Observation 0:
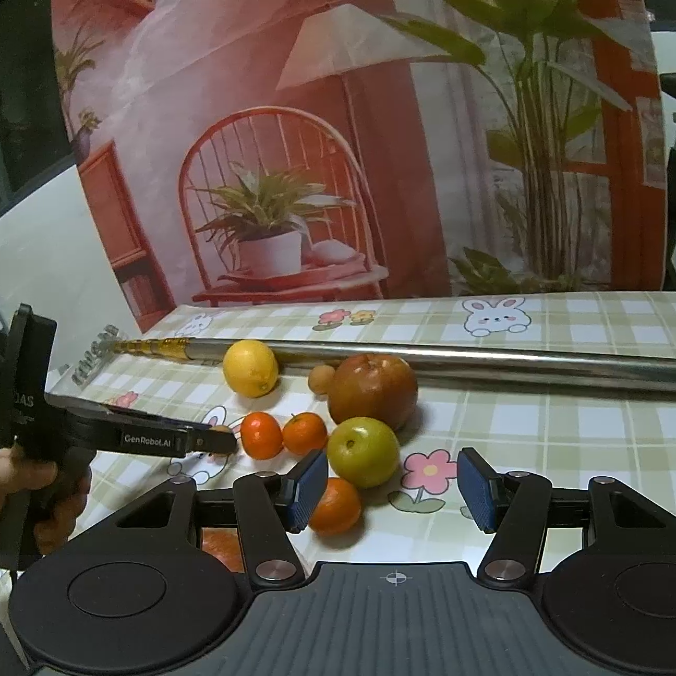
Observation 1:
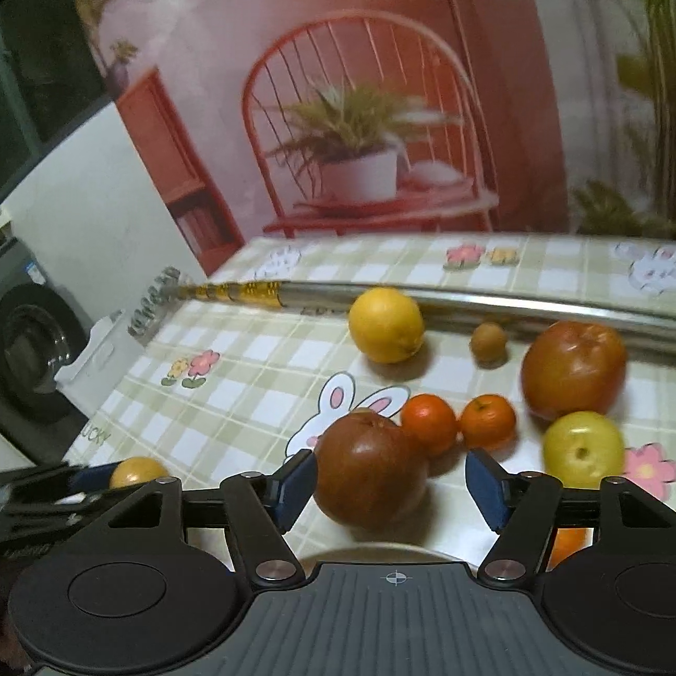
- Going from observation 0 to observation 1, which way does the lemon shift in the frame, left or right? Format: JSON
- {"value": "right"}
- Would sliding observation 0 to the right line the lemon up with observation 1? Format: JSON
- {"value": "yes"}
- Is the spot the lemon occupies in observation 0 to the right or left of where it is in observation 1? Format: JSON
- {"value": "left"}
